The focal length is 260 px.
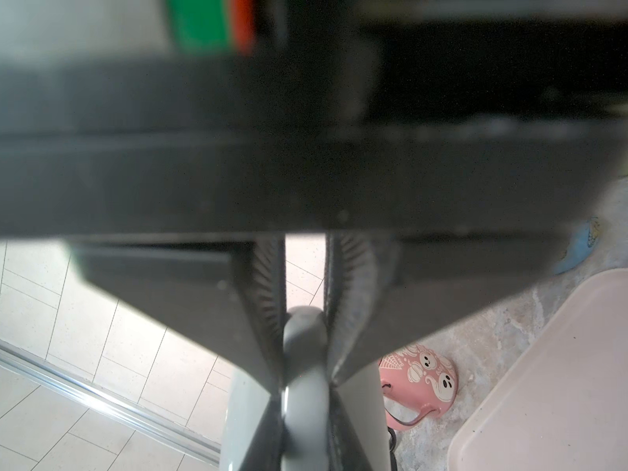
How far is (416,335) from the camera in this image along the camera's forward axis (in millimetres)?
54

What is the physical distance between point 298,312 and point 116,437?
712 millimetres

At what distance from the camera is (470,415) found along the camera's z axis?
0.316 m

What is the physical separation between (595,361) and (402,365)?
0.173 m

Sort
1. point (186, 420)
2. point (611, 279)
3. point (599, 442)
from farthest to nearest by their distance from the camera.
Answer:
point (186, 420), point (611, 279), point (599, 442)

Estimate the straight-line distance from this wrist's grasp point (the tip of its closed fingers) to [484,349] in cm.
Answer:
34.6

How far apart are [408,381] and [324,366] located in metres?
0.307

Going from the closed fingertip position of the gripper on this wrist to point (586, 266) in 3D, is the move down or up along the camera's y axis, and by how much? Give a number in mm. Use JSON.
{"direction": "up", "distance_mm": 24}

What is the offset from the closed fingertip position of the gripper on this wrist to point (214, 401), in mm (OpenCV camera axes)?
(-243, 328, 532)

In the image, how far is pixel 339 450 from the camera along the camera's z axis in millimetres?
62

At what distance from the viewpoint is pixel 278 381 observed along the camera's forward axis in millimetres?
73

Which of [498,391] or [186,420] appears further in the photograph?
[186,420]

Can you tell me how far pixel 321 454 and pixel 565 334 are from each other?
1.047ft

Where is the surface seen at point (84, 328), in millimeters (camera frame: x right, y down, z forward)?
(-540, 205, 590)

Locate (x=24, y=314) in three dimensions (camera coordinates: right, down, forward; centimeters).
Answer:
(-68.3, 17.4, 58.7)

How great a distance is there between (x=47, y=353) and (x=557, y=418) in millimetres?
947

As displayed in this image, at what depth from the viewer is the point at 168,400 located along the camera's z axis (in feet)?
2.052

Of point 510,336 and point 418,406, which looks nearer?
point 510,336

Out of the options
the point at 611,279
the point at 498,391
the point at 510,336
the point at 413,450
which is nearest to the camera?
the point at 611,279

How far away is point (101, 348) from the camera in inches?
23.63

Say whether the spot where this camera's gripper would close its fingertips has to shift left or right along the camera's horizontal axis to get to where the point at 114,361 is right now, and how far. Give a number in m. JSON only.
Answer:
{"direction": "left", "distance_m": 0.478}

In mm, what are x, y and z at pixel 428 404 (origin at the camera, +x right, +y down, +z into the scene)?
(147, 205, 337)

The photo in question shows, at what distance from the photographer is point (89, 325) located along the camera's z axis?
1.927 ft

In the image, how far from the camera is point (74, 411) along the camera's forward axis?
53.4cm

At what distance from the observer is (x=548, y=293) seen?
303mm

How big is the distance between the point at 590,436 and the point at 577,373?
4.7 centimetres
